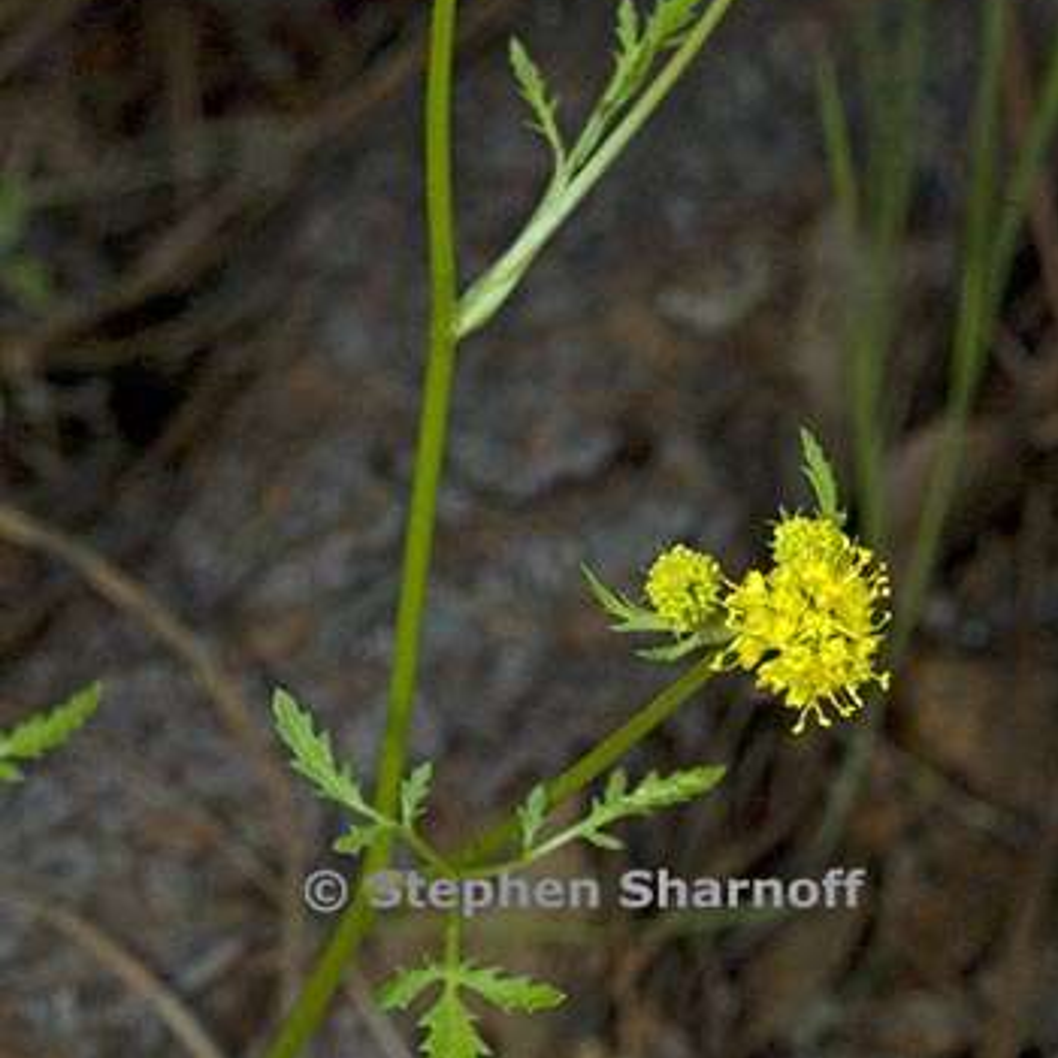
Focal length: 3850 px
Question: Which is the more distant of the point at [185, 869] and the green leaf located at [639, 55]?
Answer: The point at [185, 869].

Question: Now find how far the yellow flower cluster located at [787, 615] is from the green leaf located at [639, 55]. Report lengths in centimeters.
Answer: 4.5 cm.

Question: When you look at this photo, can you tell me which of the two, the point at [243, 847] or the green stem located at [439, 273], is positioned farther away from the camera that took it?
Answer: The point at [243, 847].

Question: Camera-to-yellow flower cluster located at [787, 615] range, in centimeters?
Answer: 24.5 cm.

